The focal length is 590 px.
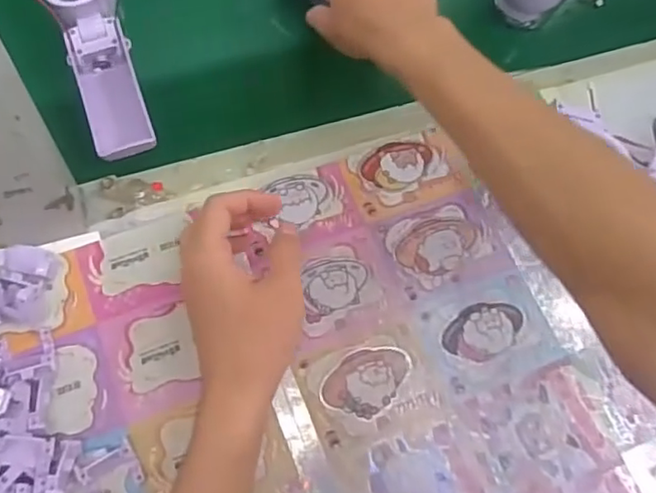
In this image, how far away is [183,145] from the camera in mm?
512

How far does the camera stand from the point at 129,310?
1.286ft

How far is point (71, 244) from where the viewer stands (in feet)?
1.271

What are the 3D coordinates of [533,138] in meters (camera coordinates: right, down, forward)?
(0.106, -0.060, 0.336)

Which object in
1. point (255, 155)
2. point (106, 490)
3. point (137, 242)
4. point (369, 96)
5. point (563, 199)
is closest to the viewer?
point (563, 199)

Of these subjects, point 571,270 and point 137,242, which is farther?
point 137,242

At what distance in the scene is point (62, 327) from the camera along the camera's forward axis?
0.378 m

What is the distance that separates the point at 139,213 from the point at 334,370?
17.3 cm

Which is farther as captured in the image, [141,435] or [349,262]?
[349,262]

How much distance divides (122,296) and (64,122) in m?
0.179

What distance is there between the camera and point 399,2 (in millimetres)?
415

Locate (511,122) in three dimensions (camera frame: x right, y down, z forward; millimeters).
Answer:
(98, -70, 343)

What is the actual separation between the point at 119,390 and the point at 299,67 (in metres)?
0.309

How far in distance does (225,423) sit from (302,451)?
0.089 metres

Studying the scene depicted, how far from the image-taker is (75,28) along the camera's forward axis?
414 millimetres

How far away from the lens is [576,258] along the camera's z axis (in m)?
0.326

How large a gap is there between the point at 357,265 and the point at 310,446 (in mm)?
123

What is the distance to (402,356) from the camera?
43.1 cm

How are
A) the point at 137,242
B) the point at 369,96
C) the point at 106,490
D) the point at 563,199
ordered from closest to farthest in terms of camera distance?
1. the point at 563,199
2. the point at 106,490
3. the point at 137,242
4. the point at 369,96

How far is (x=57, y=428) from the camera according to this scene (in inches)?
14.33

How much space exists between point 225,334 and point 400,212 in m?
0.183

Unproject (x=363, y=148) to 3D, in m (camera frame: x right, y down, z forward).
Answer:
(0.025, -0.077, 0.462)

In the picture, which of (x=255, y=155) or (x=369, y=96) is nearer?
(x=255, y=155)
